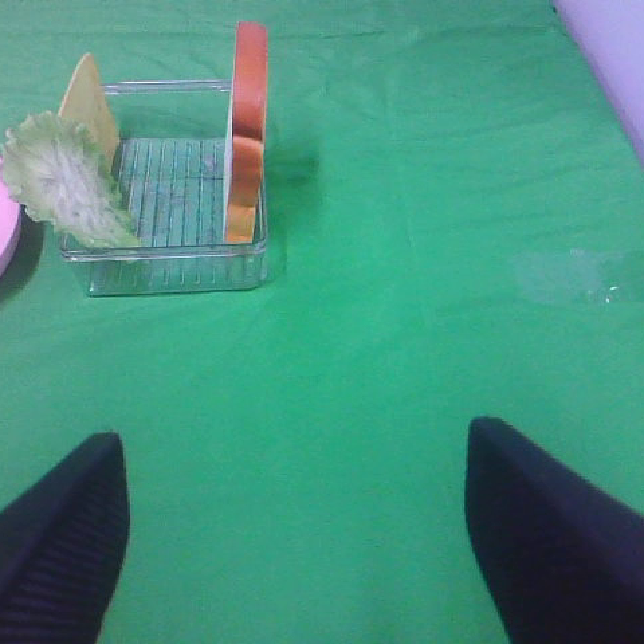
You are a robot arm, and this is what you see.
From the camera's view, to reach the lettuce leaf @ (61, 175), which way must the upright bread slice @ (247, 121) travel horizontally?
left
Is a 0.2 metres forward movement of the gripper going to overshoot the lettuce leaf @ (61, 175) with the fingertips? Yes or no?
No.
